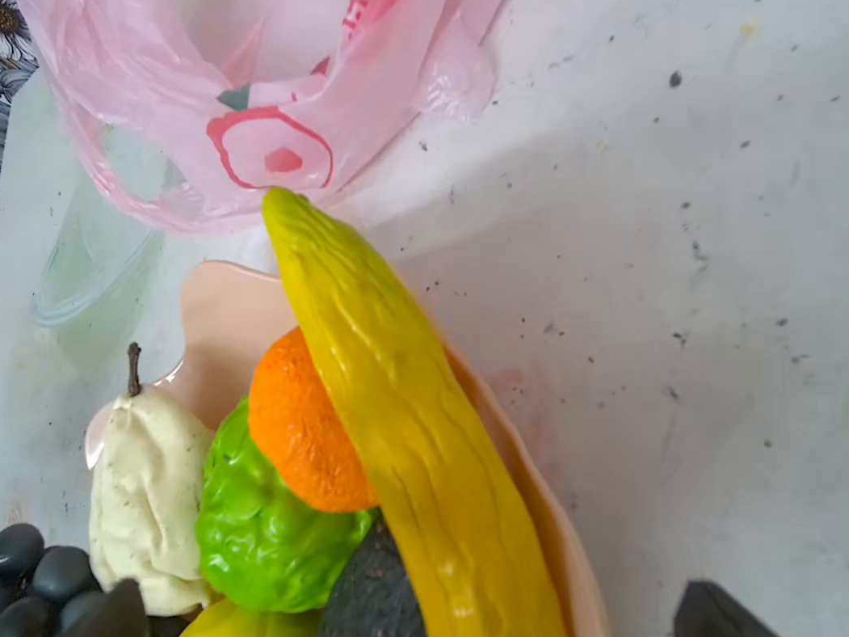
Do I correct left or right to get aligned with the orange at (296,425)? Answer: Left
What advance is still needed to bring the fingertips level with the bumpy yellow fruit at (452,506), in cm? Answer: About 2.0 cm
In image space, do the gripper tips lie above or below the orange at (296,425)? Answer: Below
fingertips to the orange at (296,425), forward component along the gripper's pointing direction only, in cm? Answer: About 5.1 cm
